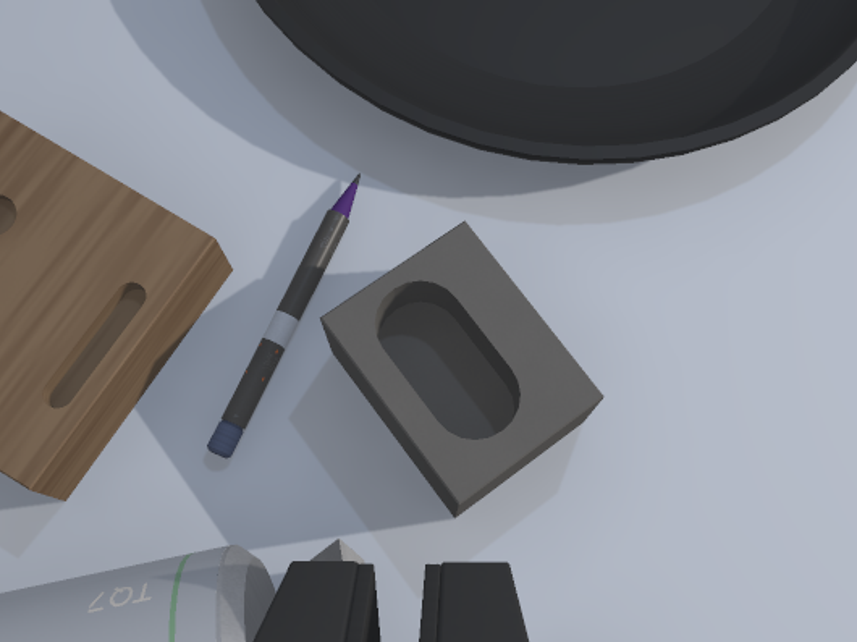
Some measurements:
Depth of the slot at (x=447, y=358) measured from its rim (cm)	1.7 centimeters
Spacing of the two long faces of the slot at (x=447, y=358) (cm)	2.4 centimeters
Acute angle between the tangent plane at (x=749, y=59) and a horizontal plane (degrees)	15 deg
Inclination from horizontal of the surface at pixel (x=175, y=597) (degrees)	43 deg
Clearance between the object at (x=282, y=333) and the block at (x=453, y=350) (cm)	1.2 centimeters
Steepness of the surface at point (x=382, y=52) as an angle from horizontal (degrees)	18 deg
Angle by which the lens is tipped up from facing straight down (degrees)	18 deg
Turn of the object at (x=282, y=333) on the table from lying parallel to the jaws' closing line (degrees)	67 deg
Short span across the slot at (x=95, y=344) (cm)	0.8 centimeters
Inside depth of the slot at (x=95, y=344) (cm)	0.5 centimeters
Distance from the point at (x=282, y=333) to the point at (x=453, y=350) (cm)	5.2 centimeters
